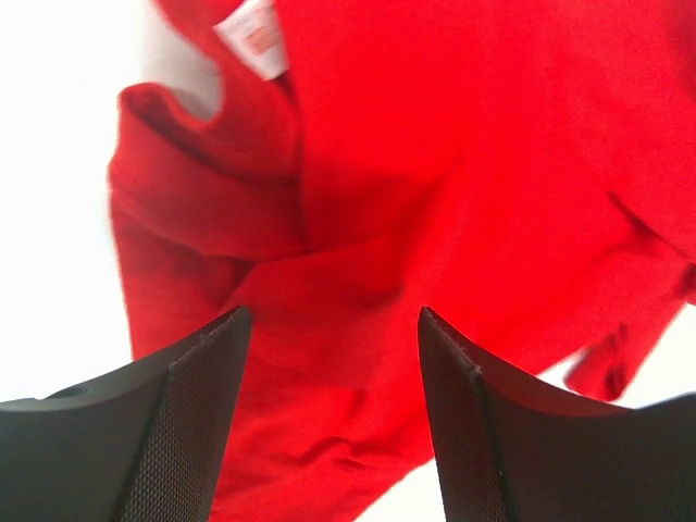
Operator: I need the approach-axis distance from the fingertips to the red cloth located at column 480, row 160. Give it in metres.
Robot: 0.068 metres.
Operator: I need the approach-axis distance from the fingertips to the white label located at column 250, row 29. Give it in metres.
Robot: 0.058 metres.
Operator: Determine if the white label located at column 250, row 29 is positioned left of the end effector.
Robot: Yes.
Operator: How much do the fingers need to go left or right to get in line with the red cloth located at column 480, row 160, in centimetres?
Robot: Right: 6.2 centimetres.
